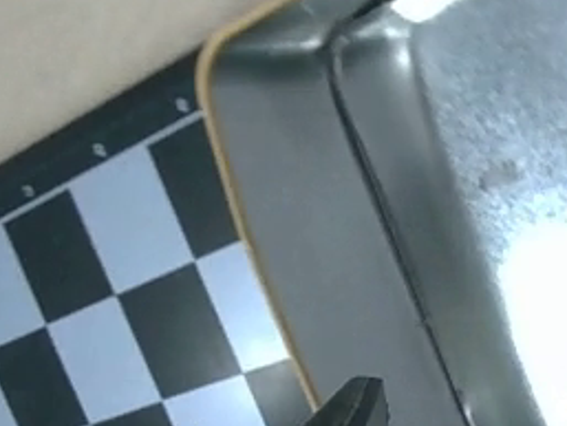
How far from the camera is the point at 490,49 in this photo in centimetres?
21.0

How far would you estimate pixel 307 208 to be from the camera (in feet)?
0.70

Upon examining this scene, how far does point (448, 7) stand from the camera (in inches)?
8.43

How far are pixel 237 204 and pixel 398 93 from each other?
52 millimetres

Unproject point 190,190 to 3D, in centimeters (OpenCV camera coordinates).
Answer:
(-2.2, -0.5, 25.2)

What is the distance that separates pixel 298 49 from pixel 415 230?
49 millimetres

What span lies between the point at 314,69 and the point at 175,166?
4.5 cm

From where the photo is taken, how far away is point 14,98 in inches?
12.12

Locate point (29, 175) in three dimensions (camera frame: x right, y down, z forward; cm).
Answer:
(-6.7, -0.9, 28.5)

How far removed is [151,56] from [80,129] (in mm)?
27

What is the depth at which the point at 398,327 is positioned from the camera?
0.746ft

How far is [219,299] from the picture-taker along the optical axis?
9.96 inches

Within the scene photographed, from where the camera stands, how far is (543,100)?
0.20 meters

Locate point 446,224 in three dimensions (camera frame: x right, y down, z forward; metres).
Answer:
(0.039, 0.002, 0.224)

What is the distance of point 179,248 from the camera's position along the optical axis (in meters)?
0.26

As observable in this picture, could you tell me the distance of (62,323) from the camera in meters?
0.29
